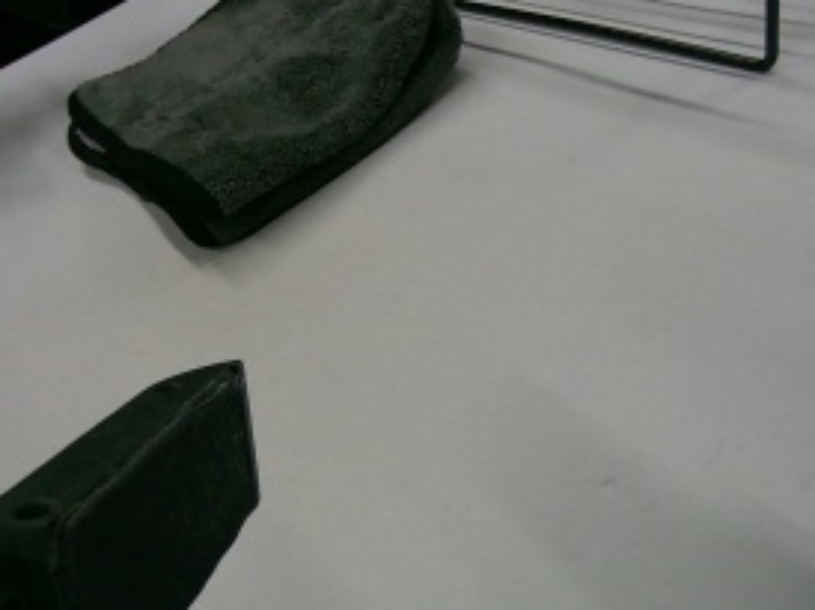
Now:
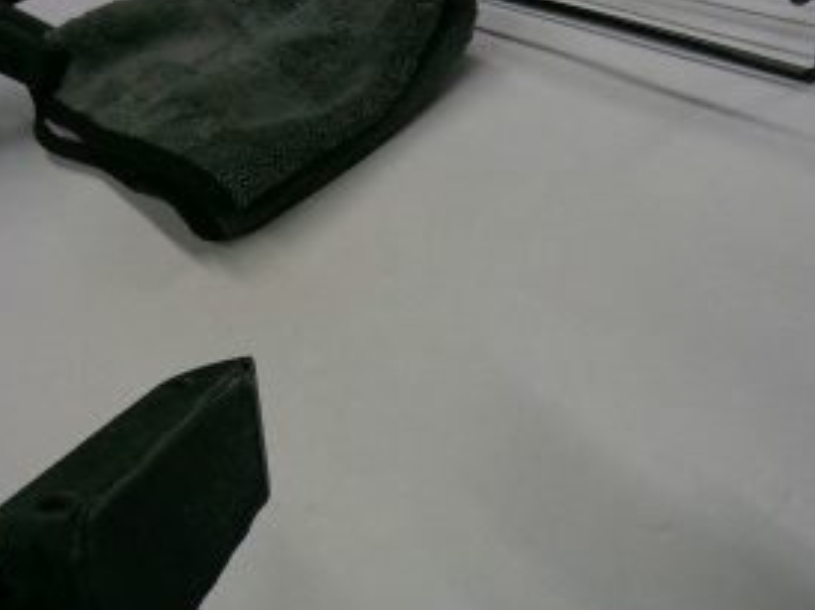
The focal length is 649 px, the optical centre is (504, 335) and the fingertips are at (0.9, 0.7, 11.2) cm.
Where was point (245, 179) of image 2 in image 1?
[232, 191]
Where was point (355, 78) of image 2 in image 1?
[343, 97]
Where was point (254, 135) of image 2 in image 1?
[244, 149]
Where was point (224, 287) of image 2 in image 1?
[220, 290]
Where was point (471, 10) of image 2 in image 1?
[455, 36]
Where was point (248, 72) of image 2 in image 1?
[249, 88]
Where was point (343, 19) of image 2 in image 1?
[341, 42]
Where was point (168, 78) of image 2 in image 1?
[185, 96]
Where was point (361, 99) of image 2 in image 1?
[346, 117]
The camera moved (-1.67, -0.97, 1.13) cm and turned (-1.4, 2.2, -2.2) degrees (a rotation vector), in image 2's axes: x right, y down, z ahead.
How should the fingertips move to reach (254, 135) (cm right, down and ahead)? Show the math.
Match in image 1: (244, 149)
Lens distortion: small
With the camera's turn undone = (244, 149) rotated by (1.4, -2.2, 2.2) degrees = (220, 118)
Disparity in x = 220 − 254 = -34 px
Pixels from centre = 220 − 504 = -284 px
Depth = (focal length × move right − pixels from centre × move ahead) / disparity = (649 × (-1.67) − (-284) × 1.13) / (-34) = (-1083.83 − (-320.92)) / (-34) = -762.91 / (-34) = 22.4 cm
Right of the camera = (x − centre x) × depth / focal length = (254 − 504) × 22.4 / 649 = -8.6 cm
Down from the camera = (y − centre y) × depth / focal length = (135 − 335) × 22.4 / 649 = -6.9 cm
From the fingertips = (right, down, depth) − fingertips = (-8.6, -6.9, 22.4) − (0.9, 0.7, 11.2) = (-9.5, -7.6, 11.2) cm
Between the fingers? no
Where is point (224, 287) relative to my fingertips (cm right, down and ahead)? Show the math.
Match in image 1: (220, 290)
Lens distortion: small
With the camera's turn undone = (220, 290) rotated by (1.4, -2.2, 2.2) degrees = (191, 262)
Disparity in x = 191 − 224 = -33 px
Pixels from centre = 191 − 504 = -313 px
Depth = (focal length × move right − pixels from centre × move ahead) / disparity = (649 × (-1.67) − (-313) × 1.13) / (-33) = (-1083.83 − (-353.69)) / (-33) = -730.14 / (-33) = 22.1 cm
Right of the camera = (x − centre x) × depth / focal length = (224 − 504) × 22.1 / 649 = -9.5 cm
Down from the camera = (y − centre y) × depth / focal length = (287 − 335) × 22.1 / 649 = -1.6 cm
From the fingertips = (right, down, depth) − fingertips = (-9.5, -1.6, 22.1) − (0.9, 0.7, 11.2) = (-10.4, -2.3, 10.9) cm
Between the fingers? no
